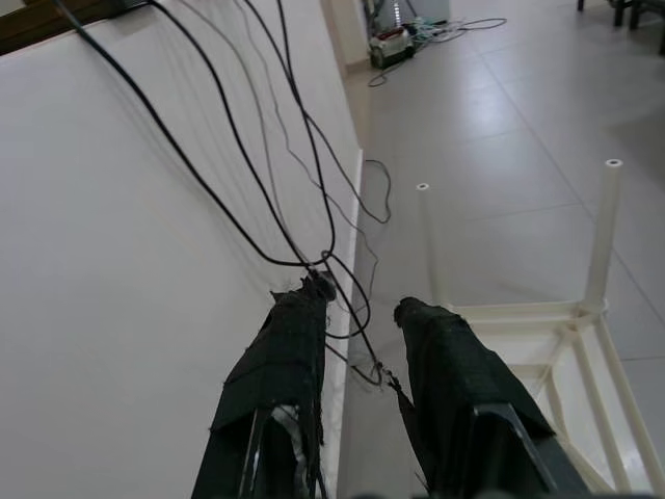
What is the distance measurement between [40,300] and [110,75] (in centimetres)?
20.2

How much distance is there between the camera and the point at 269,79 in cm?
75.3

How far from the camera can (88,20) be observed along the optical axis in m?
0.35

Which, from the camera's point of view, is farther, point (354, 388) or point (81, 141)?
point (354, 388)

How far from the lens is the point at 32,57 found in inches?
11.57

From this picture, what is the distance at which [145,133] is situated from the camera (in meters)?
0.39

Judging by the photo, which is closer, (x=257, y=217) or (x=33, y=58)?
(x=33, y=58)

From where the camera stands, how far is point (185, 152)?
45.4 centimetres

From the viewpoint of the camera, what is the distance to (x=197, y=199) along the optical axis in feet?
1.53

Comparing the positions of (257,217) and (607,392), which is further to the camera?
(607,392)

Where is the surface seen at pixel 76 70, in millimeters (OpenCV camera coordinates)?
(-199, -141, 327)

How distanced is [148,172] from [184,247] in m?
0.08

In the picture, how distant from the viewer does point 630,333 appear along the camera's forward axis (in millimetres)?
889

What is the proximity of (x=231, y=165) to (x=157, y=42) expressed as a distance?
164mm

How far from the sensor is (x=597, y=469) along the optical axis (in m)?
0.73

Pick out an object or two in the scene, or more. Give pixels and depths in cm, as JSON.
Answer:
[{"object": "table", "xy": [561, 344], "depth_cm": 90.9}]

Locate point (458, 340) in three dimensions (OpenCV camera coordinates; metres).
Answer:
(0.023, 0.016, 0.078)

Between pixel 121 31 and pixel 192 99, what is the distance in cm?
10.9
